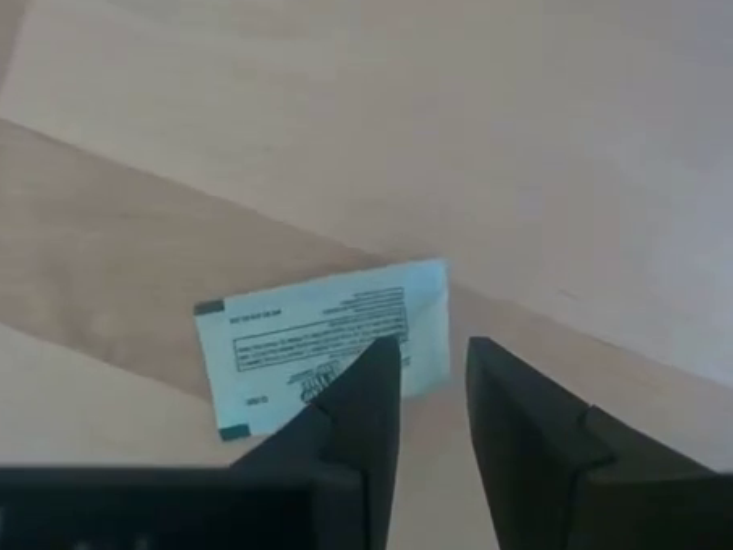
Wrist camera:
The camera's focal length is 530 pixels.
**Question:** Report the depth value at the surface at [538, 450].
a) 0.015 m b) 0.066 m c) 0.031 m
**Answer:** b) 0.066 m

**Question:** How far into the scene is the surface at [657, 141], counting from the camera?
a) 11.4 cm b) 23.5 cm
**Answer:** a) 11.4 cm

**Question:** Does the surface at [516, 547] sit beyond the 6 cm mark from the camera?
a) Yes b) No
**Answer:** a) Yes

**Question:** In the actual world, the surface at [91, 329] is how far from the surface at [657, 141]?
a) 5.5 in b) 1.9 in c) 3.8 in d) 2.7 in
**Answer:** a) 5.5 in

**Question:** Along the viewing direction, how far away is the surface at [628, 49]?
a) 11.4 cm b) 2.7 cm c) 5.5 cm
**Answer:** a) 11.4 cm

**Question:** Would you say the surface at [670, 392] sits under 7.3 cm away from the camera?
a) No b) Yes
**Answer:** a) No

